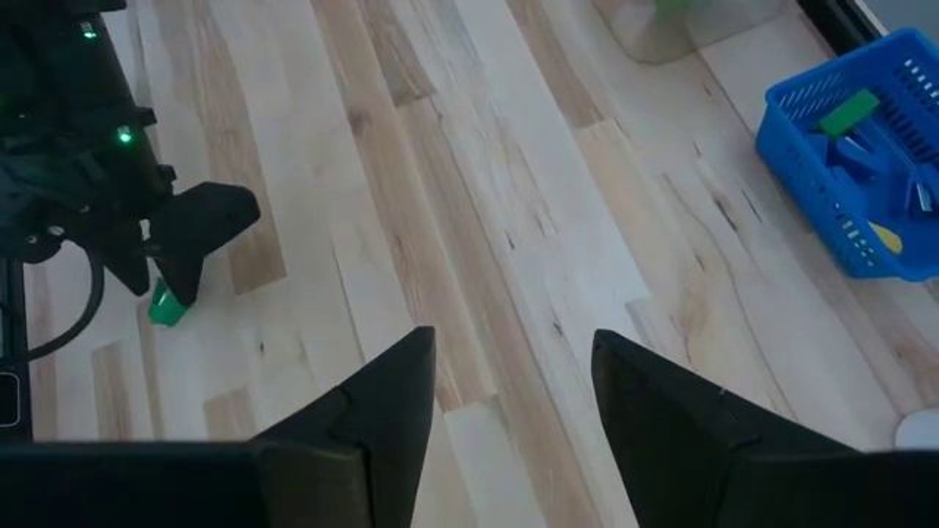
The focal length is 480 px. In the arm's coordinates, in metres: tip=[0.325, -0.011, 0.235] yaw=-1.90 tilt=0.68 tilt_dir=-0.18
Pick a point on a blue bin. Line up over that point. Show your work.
Blue bin: at (891, 68)
Going straight down, the gripper lands at: (524, 398)
Offset right in the picture ≈ 0.268 m
Offset up in the picture ≈ 0.226 m
Picture right, in the arm's axes = (cos(yaw), sin(yaw)) = (cos(-1.90), sin(-1.90)) = (-0.323, -0.946)
Picture up, in the arm's axes = (-sin(yaw), cos(yaw)) = (0.946, -0.323)
Move = offset right × picture right + offset up × picture up = 0.268 × (-0.323, -0.946) + 0.226 × (0.946, -0.323) = (0.127, -0.327) m
Target = tip + move = (0.325, -0.011) + (0.127, -0.327) = (0.452, -0.338) m
Distance to move = √(0.127² + (-0.327)²) = 0.351 m
Lined up to begin with (within 0.02 m)? 0.351 ≥ 0.02, so no
